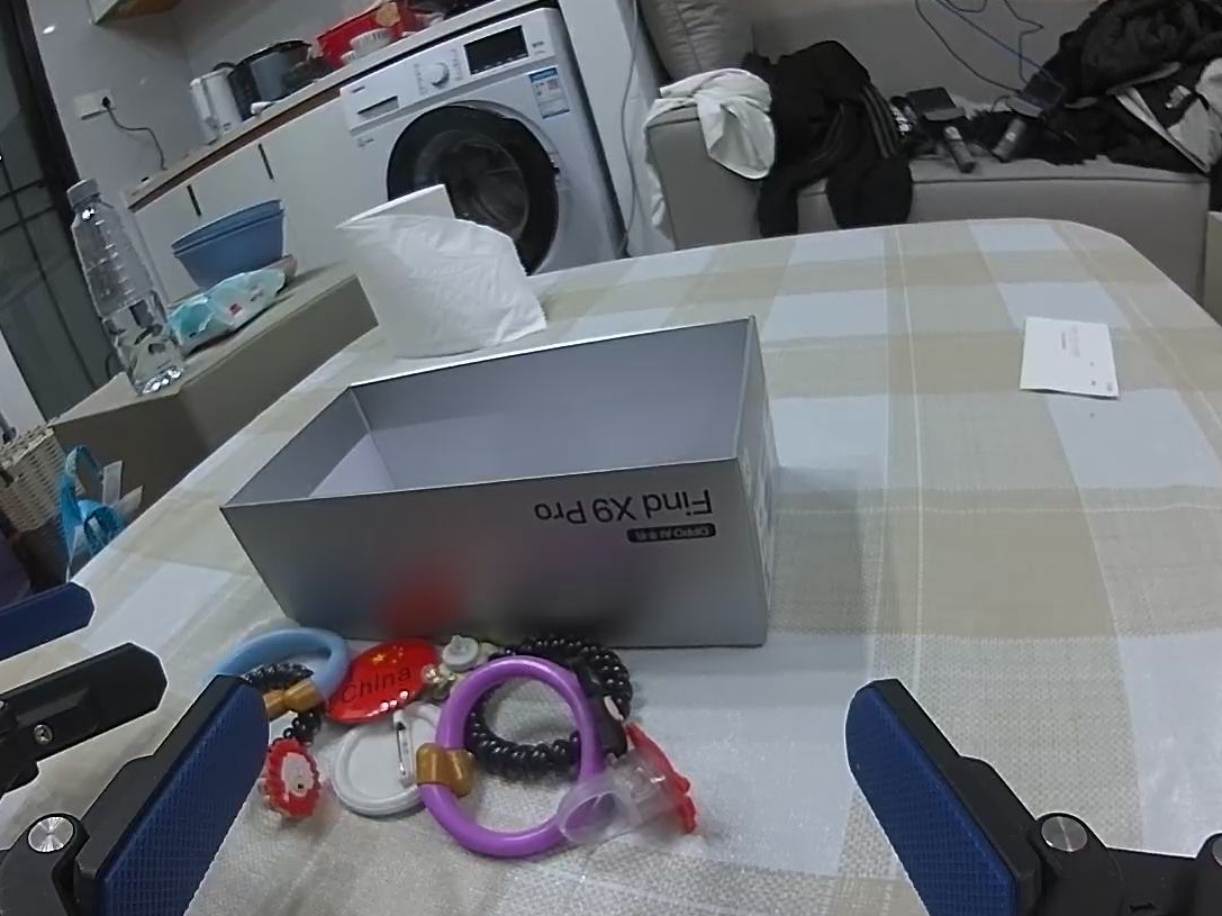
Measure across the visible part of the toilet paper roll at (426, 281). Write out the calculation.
Actual size ≈ 12.2 cm
Endpoints: (372, 306), (513, 244)
Size in the image = √((513 − 372)² + (306 − 244)²) = 154 px
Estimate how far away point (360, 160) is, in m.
1.605
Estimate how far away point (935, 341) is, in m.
0.313
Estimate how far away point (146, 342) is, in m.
0.543
